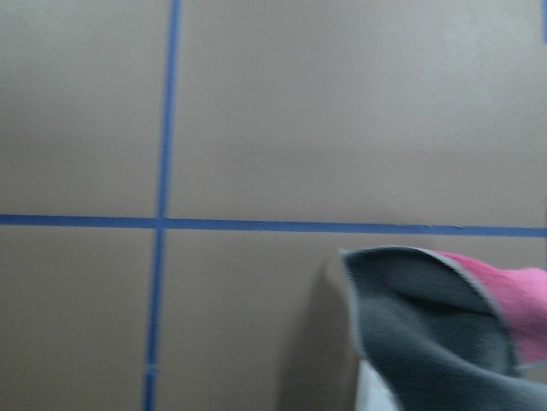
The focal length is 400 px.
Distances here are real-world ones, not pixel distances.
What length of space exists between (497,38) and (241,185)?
1.039 feet

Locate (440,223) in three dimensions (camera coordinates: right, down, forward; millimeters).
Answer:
(169, 16, 404)

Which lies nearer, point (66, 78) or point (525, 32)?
point (66, 78)

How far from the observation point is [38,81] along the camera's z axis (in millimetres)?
384

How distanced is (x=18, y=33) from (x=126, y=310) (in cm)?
28.9

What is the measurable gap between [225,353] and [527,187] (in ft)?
1.153

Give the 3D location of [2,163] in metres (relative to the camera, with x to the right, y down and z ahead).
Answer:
(-0.257, -0.041, 0.374)

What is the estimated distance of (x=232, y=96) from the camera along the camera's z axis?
0.398 meters

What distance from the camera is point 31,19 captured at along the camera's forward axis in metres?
0.389

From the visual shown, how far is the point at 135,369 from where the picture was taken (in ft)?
1.208

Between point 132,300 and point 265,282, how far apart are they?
12.6cm

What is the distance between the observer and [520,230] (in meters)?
0.410

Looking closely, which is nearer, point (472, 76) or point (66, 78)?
point (66, 78)

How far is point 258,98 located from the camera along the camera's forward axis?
1.312 ft

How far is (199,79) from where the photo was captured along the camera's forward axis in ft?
1.302

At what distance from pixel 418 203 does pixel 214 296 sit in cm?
22.4

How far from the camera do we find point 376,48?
0.414 m

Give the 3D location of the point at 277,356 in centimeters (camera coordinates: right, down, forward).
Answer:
(0.3, 14.2, 38.0)

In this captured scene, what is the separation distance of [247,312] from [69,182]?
0.209m

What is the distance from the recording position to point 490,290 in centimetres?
30.9

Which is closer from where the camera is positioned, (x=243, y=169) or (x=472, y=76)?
(x=243, y=169)
